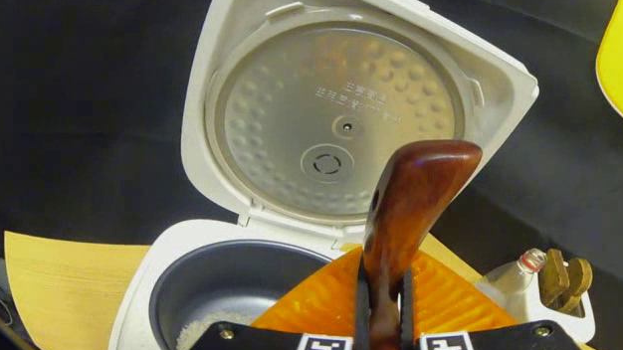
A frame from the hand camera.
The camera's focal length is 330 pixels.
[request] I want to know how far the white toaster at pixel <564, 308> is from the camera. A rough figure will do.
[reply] Roughly 27 centimeters.
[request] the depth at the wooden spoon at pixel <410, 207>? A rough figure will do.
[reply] 9 centimeters from the camera.
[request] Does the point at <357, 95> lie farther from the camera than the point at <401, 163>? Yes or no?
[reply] yes
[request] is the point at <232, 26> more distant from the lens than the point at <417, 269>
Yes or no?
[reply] yes
